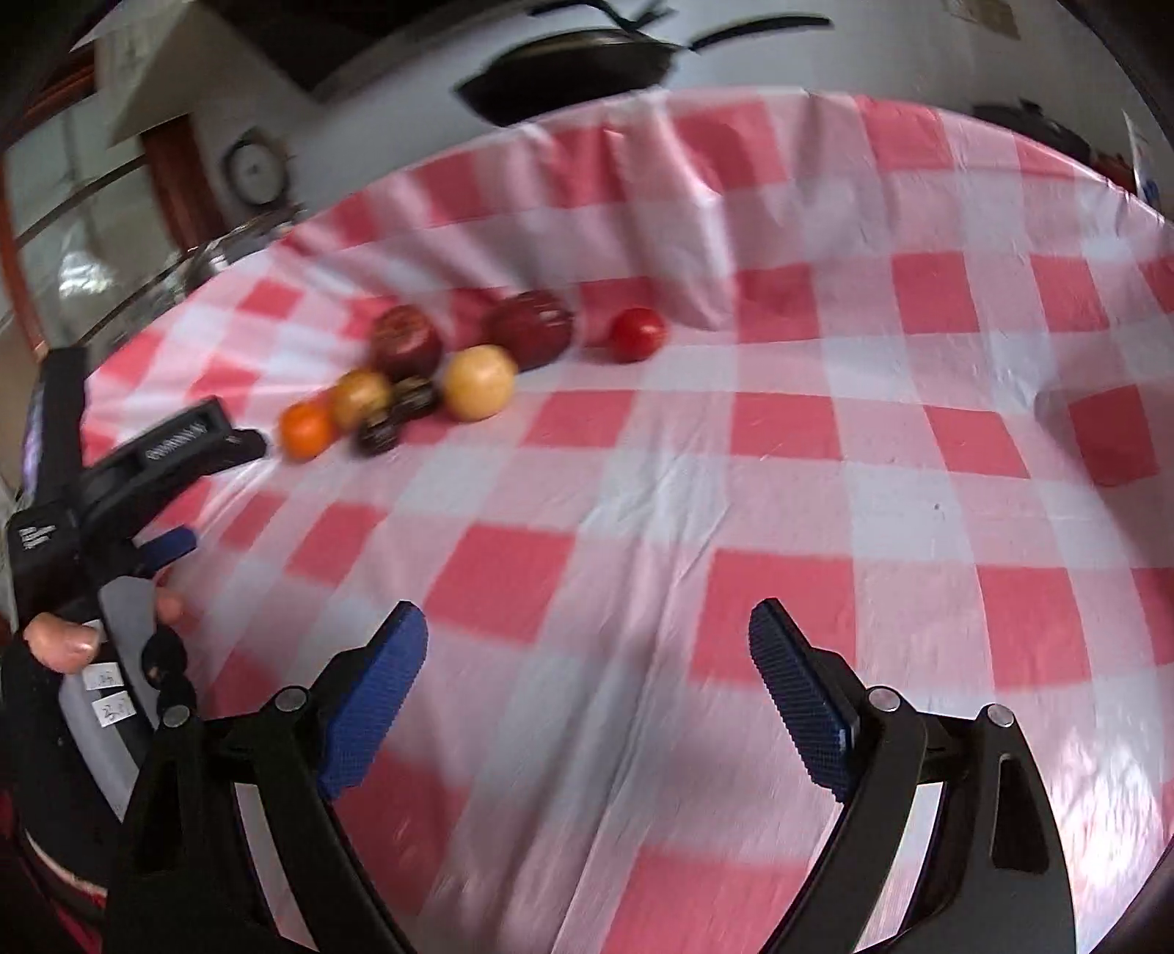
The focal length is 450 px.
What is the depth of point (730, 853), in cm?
8.9
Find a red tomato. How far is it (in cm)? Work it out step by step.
Location: (637, 332)
Edges: (609, 334), (667, 334)
Size in pixels = 667 - 609 = 58 px
Physical size ≈ 3.7 cm
Distance from the camera = focal length · physical size / size in pixels = 450 · 3.7 / 58 = 28.7 cm
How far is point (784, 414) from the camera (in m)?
0.22
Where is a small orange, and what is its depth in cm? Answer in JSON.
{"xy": [307, 425], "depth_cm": 28.4}
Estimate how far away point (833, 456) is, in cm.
18.9
